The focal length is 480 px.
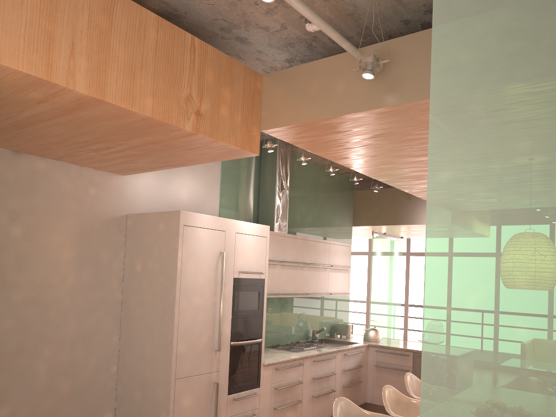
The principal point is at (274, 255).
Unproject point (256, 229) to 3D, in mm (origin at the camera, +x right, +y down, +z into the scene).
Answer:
(-181, -245, 4681)

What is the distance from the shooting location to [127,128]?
2873 millimetres

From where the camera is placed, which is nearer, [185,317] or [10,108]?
[10,108]

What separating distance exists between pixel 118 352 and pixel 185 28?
275cm

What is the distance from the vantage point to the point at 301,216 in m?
6.55

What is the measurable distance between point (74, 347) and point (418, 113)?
3.18 m

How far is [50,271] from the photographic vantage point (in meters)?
3.80

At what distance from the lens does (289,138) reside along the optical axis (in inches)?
139

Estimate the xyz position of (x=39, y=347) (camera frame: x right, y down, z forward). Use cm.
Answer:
(-183, 72, 374)

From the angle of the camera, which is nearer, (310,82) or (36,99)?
(36,99)

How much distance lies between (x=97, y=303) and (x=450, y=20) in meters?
3.53

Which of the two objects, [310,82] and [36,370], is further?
[36,370]

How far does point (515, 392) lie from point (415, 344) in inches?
221

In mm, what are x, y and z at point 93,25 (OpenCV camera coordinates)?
(-886, -1124, 2349)

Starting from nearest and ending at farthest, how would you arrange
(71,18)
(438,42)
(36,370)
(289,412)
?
(438,42), (71,18), (36,370), (289,412)

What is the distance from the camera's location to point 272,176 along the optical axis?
5658 millimetres

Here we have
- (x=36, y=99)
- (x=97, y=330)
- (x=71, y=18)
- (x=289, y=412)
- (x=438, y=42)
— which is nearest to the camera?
(x=438, y=42)

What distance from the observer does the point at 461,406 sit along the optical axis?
4.71ft

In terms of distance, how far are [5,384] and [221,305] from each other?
1.75 metres

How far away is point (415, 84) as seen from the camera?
2699 millimetres

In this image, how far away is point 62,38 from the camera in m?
2.22

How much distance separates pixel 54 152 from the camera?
11.7 ft

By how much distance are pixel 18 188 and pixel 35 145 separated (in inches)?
16.4
